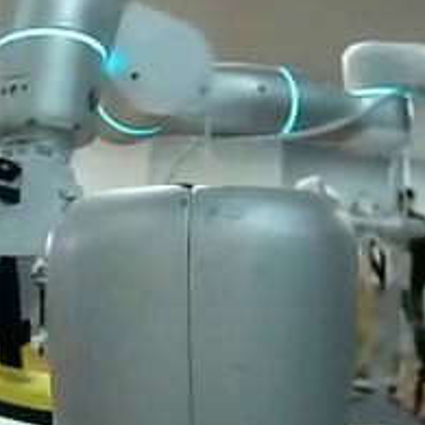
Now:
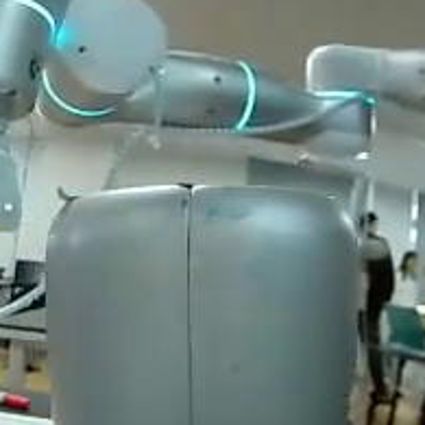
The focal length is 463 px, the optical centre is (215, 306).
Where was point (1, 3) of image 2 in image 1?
[52, 40]
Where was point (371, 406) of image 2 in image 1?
[419, 384]
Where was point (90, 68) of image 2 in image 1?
[144, 93]
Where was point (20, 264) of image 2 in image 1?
hidden
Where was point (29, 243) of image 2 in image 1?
hidden
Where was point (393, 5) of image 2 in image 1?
out of view
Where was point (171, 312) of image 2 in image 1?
moved
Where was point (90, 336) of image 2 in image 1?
moved
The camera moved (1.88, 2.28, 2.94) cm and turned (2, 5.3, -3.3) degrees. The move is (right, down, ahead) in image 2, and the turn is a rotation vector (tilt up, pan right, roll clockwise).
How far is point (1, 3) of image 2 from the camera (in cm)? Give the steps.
Same point in image 1: (52, 40)
Lens distortion: too large to triangulate
Estimated depth ≈ 26.0 cm
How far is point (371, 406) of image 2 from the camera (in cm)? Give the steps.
Same point in image 1: (419, 384)
Lens distortion: too large to triangulate
Estimated depth ≈ 256.7 cm
